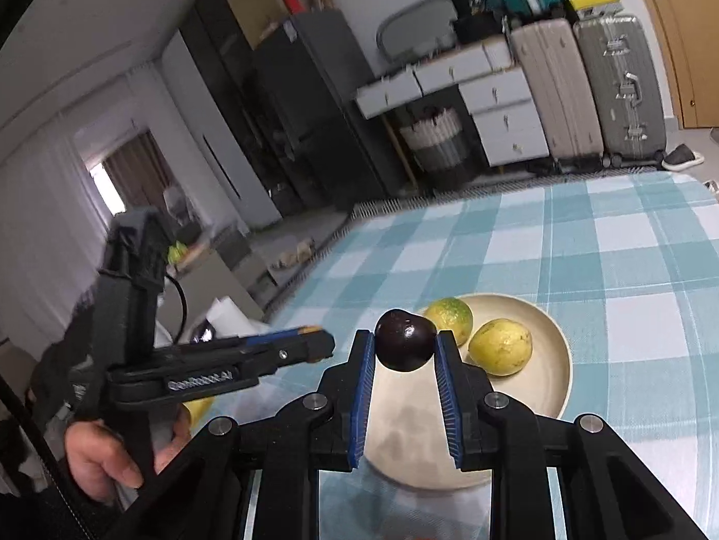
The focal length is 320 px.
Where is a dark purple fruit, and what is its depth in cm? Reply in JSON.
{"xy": [405, 338], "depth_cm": 12.1}
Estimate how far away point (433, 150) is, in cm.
171.1
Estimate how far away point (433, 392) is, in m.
0.274
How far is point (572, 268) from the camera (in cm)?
32.0
